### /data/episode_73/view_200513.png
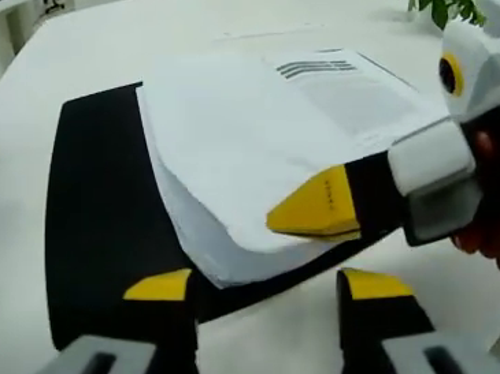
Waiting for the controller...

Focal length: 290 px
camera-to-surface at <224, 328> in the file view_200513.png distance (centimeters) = 16.3
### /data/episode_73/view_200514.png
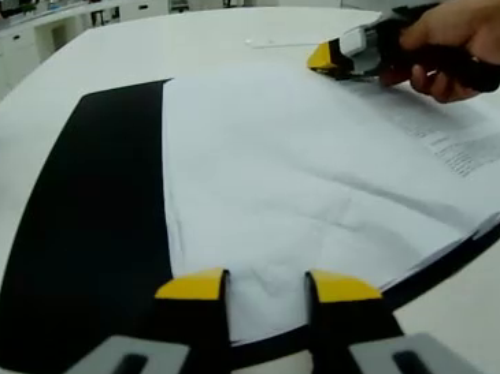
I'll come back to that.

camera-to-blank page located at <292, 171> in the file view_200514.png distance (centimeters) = 18.2
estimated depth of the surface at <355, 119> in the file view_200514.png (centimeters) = 22.5
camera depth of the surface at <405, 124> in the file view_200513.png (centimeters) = 28.8
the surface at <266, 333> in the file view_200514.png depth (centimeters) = 10.8
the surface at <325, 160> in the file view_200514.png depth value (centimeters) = 18.7
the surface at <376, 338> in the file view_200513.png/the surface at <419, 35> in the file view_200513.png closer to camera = surface at <376, 338> in the file view_200513.png
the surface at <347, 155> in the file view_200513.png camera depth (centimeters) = 25.4
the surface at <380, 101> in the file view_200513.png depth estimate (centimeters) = 32.1
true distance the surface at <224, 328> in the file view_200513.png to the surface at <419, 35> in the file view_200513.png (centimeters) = 80.5
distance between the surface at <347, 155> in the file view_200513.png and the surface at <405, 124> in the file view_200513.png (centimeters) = 10.1
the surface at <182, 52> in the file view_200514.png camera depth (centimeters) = 42.5
